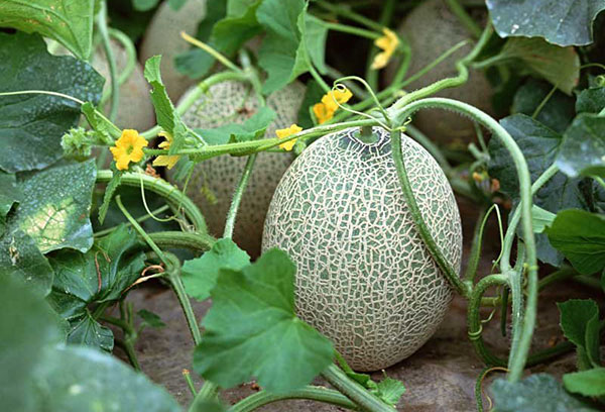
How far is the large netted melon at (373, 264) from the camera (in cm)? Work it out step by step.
Edge pixels: (374, 126), (373, 371)
Actual size ≈ 16.1 cm
Size in the image = sqrt((374 - 373)^2 + (371 - 126)^2) = 245 px
Focal length ≈ 1490 px
Depth = focal length * actual size / size in the image = 1490 * 16.1 / 245 = 97.9 cm
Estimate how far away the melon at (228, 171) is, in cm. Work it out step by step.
Edge pixels: (283, 87), (256, 257)
Actual size ≈ 13.3 cm
Size in the image = sqrt((283 - 256)^2 + (257 - 87)^2) = 172 px
Depth = focal length * actual size / size in the image = 1490 * 13.3 / 172 = 115.2 cm
